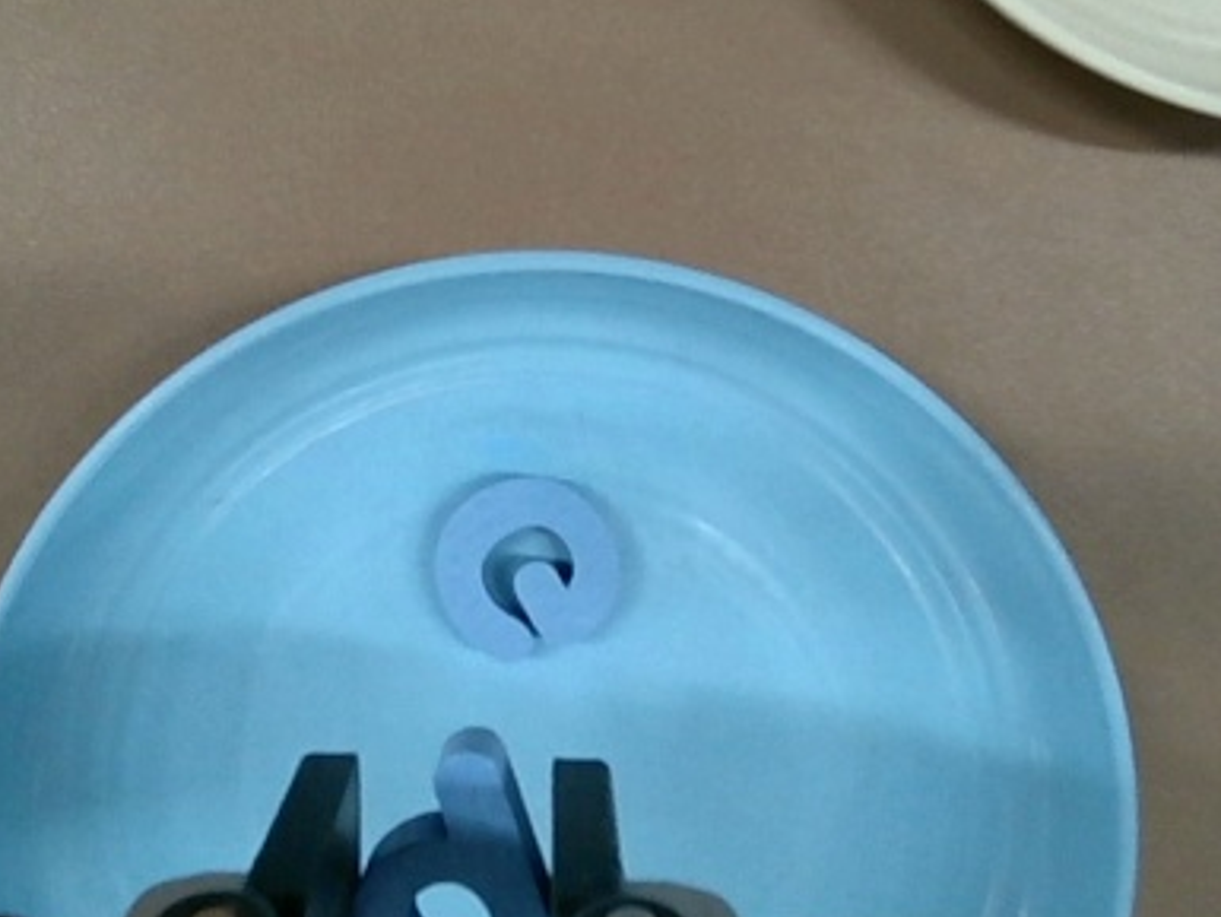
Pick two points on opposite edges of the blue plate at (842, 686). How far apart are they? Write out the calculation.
Physical size ≈ 18.3 cm
Edges: (10, 569), (1117, 688)
Apparent size = √((1117 - 10)² + (688 - 569)²) = 1113 px
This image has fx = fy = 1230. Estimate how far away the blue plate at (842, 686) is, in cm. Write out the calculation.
Distance from the camera = focal length · physical size / apparent size = 1230 · 18.3 / 1113 = 20.2 cm
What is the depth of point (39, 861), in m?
0.21
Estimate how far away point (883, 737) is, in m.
0.22
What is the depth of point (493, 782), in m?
0.15
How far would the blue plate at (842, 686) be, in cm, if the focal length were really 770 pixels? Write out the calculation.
Distance from the camera = focal length · physical size / apparent size = 770 · 18.3 / 1113 = 12.7 cm
